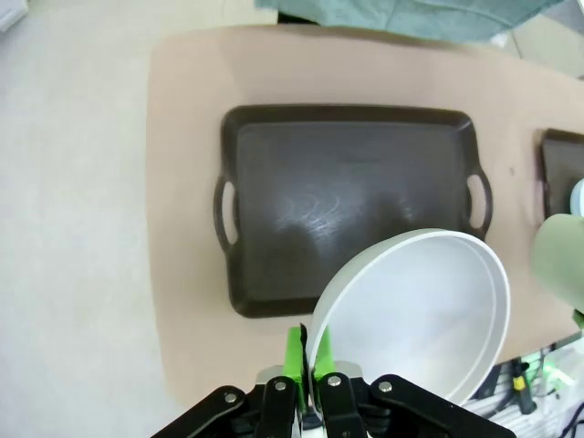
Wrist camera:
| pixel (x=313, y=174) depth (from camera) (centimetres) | 47.2 |
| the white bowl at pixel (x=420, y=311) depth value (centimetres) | 17.4 |
